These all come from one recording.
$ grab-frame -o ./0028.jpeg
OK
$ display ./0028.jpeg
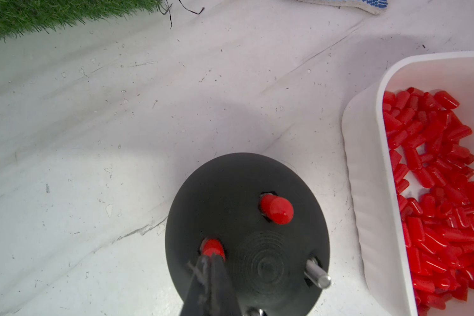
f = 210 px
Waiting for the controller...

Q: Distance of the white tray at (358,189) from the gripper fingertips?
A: 0.192 metres
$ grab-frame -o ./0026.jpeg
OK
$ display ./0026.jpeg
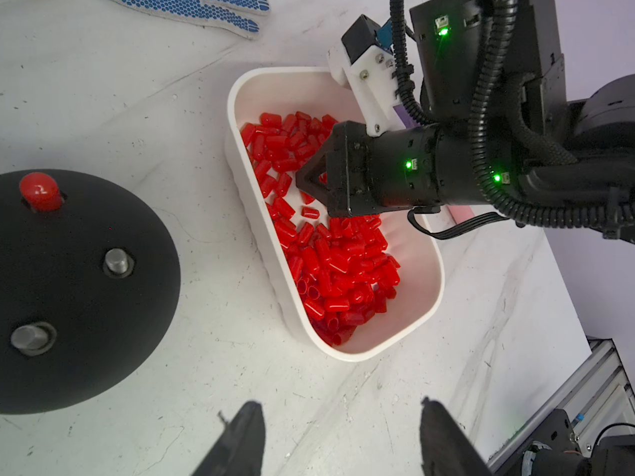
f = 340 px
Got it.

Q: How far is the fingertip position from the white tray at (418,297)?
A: 0.256 metres
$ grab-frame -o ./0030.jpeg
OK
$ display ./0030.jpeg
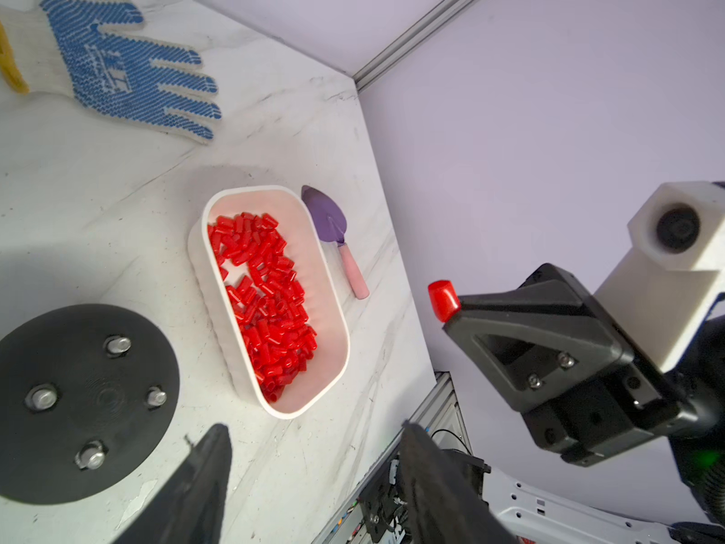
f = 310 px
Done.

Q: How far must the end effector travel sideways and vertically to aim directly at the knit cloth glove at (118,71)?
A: 0.221 metres to the left / 0.117 metres up
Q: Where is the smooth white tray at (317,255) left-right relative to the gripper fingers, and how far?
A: 0.004 metres to the left
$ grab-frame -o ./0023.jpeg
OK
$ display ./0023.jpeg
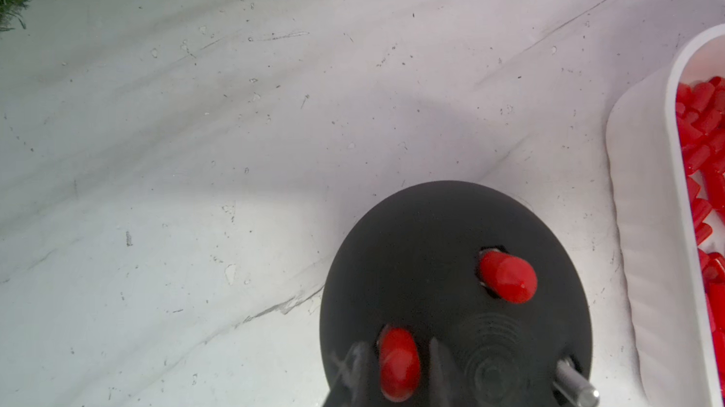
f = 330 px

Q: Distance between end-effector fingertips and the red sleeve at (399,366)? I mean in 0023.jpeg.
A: 0.007 metres
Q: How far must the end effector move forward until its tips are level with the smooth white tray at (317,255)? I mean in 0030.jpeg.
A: 0.321 metres
